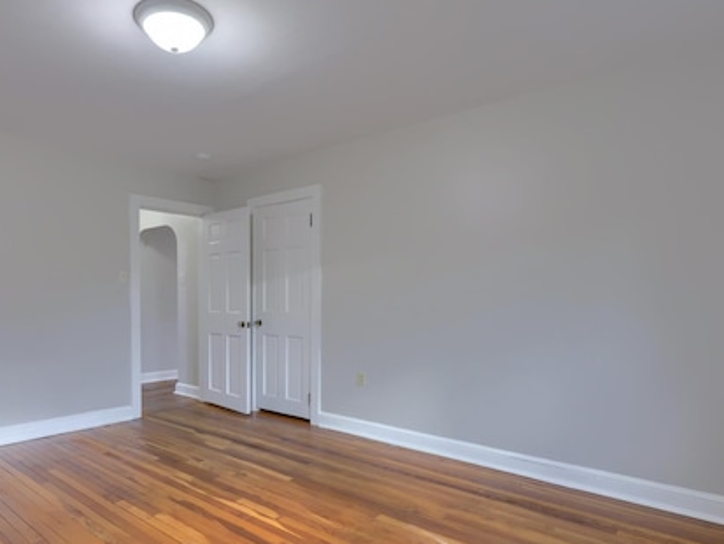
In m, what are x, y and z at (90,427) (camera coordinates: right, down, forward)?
(-2.46, 1.40, 3.82)

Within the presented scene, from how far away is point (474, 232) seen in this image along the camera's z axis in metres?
3.49

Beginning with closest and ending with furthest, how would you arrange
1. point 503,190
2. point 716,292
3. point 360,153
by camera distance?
point 716,292, point 503,190, point 360,153

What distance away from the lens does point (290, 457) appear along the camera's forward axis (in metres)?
3.37

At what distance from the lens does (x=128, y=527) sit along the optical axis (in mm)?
2203

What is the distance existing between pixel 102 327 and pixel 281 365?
5.71 feet

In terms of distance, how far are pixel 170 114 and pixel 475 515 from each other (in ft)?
10.6

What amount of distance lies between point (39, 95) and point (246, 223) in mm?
2171

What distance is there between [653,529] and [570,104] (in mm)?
2429

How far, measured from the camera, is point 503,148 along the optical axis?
3381 mm

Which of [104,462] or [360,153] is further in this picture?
[360,153]

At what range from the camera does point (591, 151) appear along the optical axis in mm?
3105

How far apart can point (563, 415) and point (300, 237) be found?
8.34 feet

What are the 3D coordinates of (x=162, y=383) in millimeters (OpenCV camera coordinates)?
(-2726, 1510, 5903)

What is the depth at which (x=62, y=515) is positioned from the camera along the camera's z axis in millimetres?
2269

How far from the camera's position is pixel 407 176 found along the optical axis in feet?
12.4

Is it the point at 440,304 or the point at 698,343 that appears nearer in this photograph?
the point at 698,343

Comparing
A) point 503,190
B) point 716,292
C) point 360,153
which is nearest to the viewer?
point 716,292

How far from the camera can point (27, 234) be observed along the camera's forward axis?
3.50 meters

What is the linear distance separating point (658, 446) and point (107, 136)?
4353 millimetres

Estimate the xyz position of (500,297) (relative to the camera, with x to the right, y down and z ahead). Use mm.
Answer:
(913, 176, 3377)

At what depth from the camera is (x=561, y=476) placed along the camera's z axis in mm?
3135

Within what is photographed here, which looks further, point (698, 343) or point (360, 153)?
point (360, 153)
